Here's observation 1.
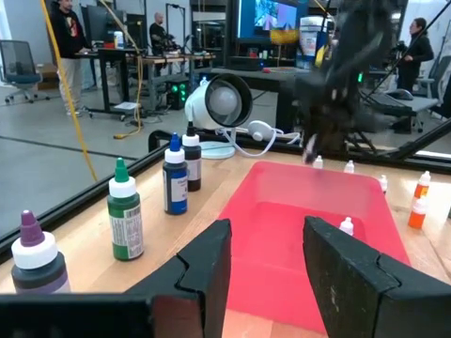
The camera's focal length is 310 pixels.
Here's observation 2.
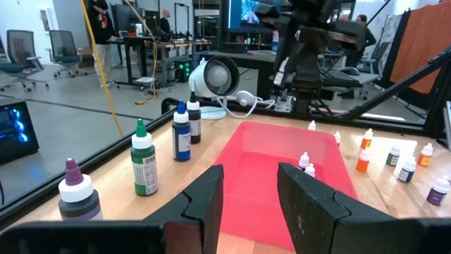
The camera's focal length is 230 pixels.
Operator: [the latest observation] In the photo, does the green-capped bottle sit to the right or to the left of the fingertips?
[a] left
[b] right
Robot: a
